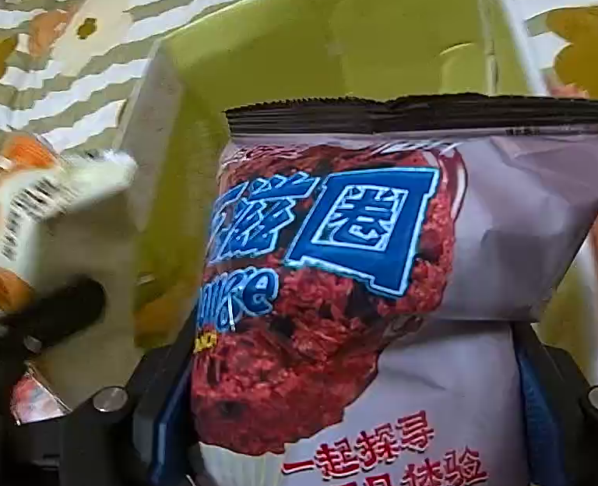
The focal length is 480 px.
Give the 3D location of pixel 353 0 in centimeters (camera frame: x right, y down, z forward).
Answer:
(3.6, -17.0, 30.4)

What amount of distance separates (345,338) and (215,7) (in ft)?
3.13

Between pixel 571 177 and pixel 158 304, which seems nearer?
pixel 571 177

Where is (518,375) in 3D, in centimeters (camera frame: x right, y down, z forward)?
(4.5, 2.9, 8.9)

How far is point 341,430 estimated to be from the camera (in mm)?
81

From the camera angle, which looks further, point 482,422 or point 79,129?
point 79,129

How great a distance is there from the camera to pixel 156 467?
76 millimetres

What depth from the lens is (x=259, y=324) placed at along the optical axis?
8.7 centimetres

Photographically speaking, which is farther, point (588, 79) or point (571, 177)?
point (588, 79)

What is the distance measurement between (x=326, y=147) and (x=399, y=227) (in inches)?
1.05

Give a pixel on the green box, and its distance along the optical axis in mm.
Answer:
[322,24], 323 mm

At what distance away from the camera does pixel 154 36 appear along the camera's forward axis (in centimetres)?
92.8

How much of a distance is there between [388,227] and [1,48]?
4.996 feet

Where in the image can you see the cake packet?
(58,211)

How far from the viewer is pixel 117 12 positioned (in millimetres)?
1022

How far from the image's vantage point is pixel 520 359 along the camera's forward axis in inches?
3.58

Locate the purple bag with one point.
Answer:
[400,313]

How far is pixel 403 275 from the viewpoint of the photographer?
0.08m

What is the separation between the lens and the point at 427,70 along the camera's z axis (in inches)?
13.22

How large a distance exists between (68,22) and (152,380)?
1.37 meters
